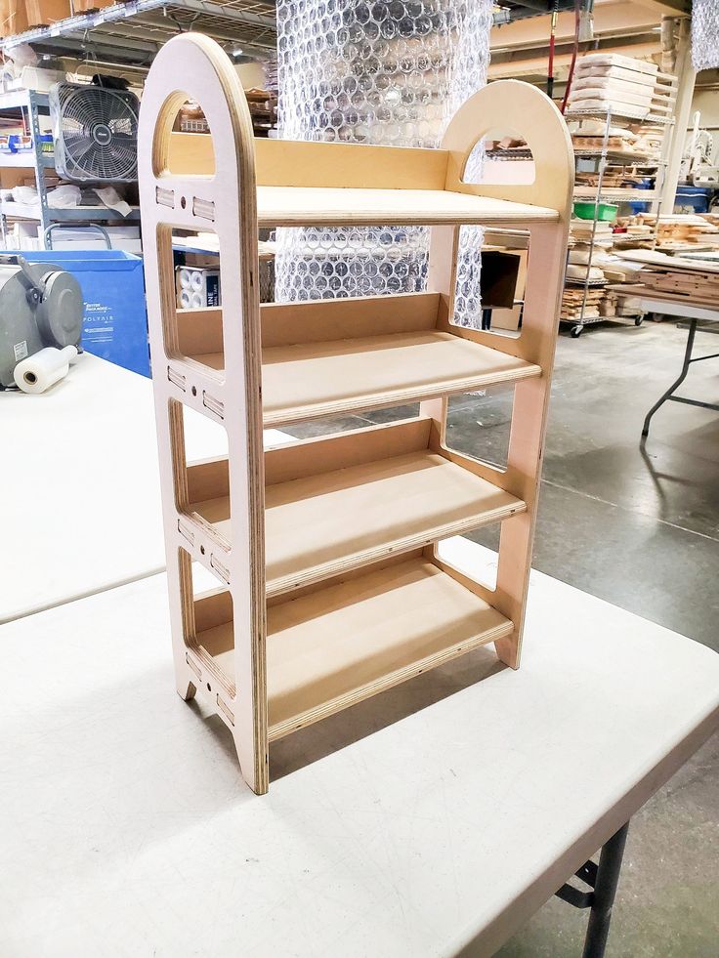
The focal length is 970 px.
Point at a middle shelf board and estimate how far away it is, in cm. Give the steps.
Pixel: (354, 354)
Opposite edges: (181, 346), (538, 366)
Span in pixels = sqrt((538 - 181)**2 + (366 - 346)**2) = 358 px
Actual span ~ 37.7 cm
Depth = focal length * actual span / span in pixels = 970 * 37.7 / 358 = 102.1 cm
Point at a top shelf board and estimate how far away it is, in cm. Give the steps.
Pixel: (357, 186)
Opposite edges: (169, 159), (556, 212)
Span in pixels = sqrt((556 - 169)**2 + (212 - 159)**2) = 391 px
Actual span ~ 41.5 cm
Depth = focal length * actual span / span in pixels = 970 * 41.5 / 391 = 103.0 cm
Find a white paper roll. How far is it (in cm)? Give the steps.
Pixel: (44, 368)
Opposite edges: (16, 384), (76, 350)
Span in pixels = sqrt((76 - 16)**2 + (384 - 350)**2) = 69 px
Actual span ~ 14.3 cm
Depth = focal length * actual span / span in pixels = 970 * 14.3 / 69 = 201.0 cm
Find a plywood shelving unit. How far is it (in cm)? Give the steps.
Pixel: (309, 361)
Opposite edges: (262, 789), (344, 145)
Span in pixels = sqrt((344 - 262)**2 + (789 - 145)**2) = 649 px
Actual span ~ 68.4 cm
Depth = focal length * actual span / span in pixels = 970 * 68.4 / 649 = 102.2 cm
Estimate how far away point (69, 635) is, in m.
1.148
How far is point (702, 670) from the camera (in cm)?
112.6
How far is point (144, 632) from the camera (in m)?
1.163
